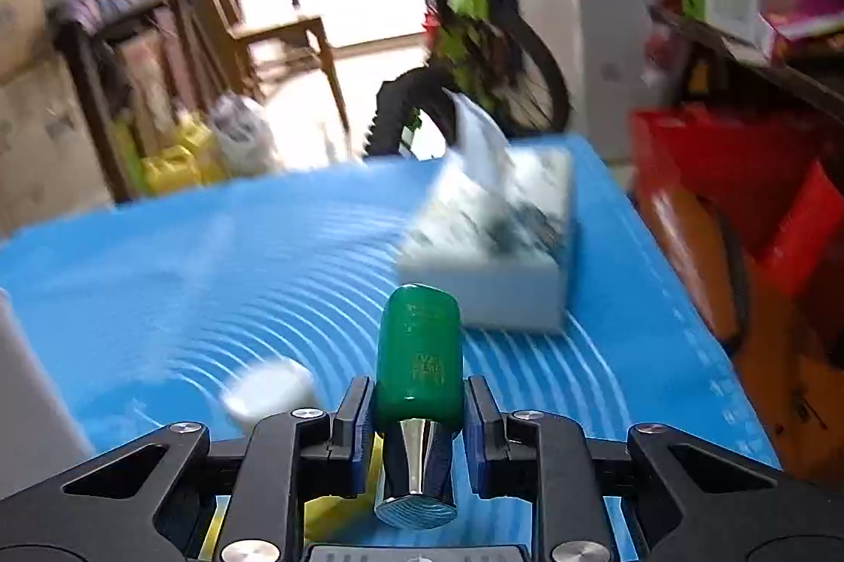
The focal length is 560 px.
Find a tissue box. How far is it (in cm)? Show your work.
Pixel: (507, 273)
Edge pixels: (410, 230), (571, 241)
Size in the image = sqrt((571 - 410)^2 + (241 - 230)^2) = 161 px
Actual size: about 8.8 cm
Depth = focal length * actual size / size in the image = 560 * 8.8 / 161 = 30.6 cm
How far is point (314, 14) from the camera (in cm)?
169.9
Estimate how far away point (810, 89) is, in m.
0.559
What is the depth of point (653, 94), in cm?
108.5
